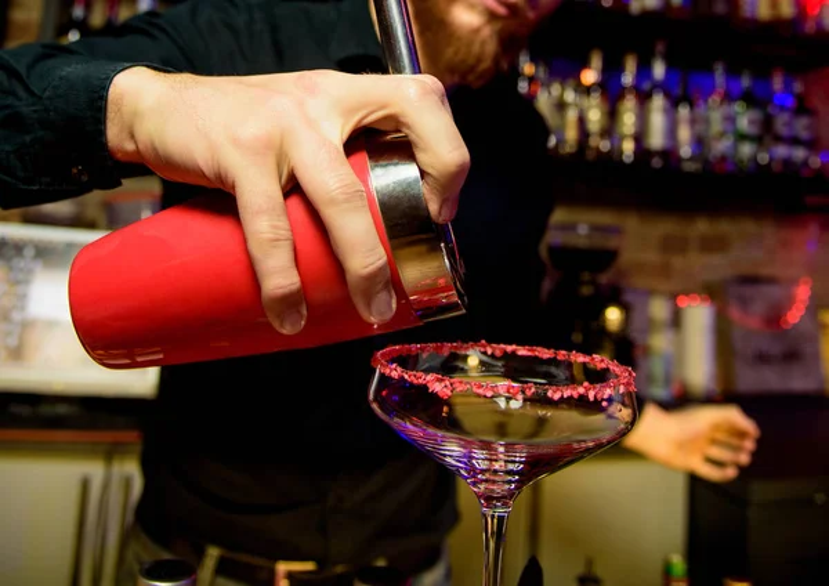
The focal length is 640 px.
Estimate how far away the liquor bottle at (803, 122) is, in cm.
232.4
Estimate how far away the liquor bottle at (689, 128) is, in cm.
219.7
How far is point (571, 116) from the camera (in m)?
2.12
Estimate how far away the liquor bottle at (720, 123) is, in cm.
224.0
